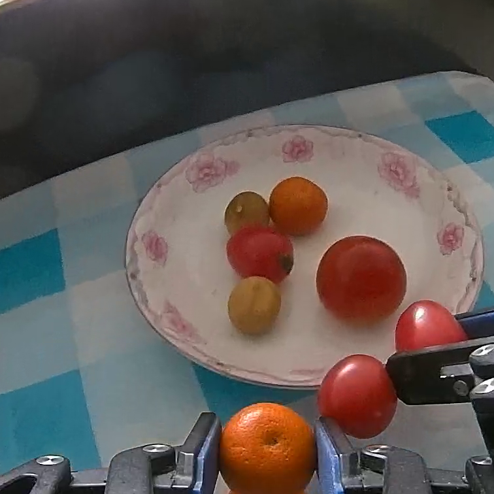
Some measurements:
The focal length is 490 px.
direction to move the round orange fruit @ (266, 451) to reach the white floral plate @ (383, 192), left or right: right
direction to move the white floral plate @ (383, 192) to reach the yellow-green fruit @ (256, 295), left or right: left
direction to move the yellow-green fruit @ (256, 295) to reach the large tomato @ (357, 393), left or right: right
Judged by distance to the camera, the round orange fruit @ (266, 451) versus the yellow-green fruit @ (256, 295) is closer.
